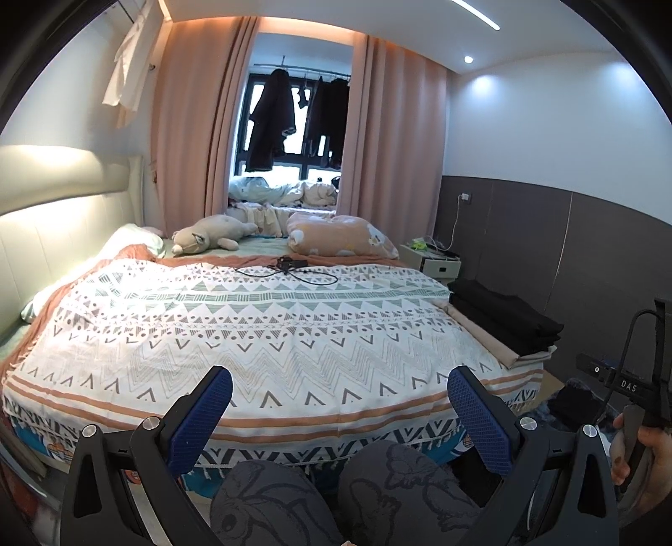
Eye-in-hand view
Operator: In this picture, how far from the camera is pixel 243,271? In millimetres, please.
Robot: about 1070 mm
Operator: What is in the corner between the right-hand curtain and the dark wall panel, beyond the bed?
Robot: A small white nightstand
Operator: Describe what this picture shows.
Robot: A gripper's two dark jaws with blue pads point toward a bed with a patterned cover, a plush toy and a stack of folded fabric on it, in a bedroom with pink curtains and dark clothes hanging by the window.
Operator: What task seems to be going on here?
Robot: Possibly tidying up or folding clothes on a bed
